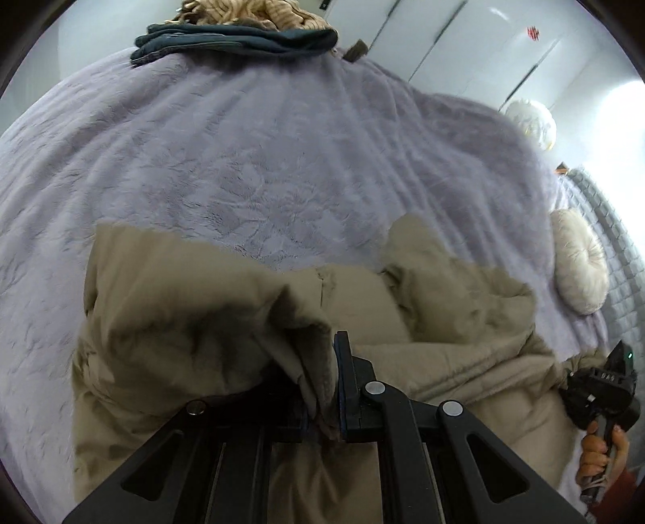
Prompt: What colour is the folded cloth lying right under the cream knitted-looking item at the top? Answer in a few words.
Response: Dark teal

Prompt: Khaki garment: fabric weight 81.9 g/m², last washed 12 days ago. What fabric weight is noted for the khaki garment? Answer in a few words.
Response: 81.9 g/m²

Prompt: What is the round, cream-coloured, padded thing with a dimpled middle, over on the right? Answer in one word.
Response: Cushion

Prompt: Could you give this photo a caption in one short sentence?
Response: A robotic gripper reaches over a crumpled khaki garment on a bed while a hand holds another device nearby.

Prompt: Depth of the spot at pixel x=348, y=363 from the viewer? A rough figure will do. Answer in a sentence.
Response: In camera coordinates, the spot at pixel x=348, y=363 has a depth of 9 centimeters.

